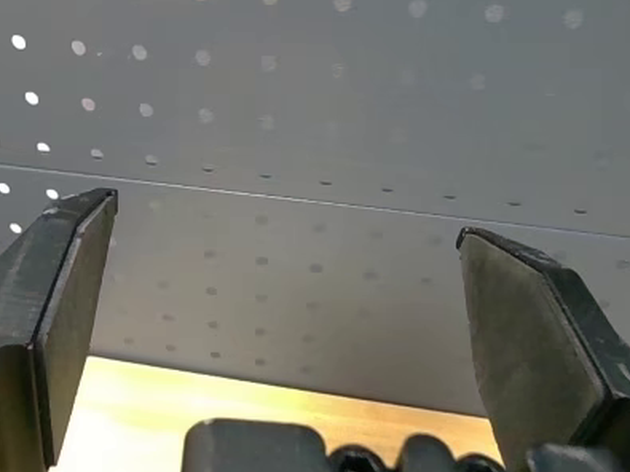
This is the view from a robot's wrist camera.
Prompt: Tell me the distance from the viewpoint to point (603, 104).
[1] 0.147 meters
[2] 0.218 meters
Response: [2]

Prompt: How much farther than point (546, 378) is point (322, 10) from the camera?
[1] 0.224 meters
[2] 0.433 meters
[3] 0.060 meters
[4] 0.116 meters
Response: [4]

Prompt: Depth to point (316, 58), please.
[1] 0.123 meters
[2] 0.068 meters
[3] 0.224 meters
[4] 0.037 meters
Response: [3]

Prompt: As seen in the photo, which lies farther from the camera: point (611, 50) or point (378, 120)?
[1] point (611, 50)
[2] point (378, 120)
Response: [2]

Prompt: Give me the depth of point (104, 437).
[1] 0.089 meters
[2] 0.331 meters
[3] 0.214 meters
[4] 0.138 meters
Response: [2]

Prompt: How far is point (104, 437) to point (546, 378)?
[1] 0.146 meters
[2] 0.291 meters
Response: [2]

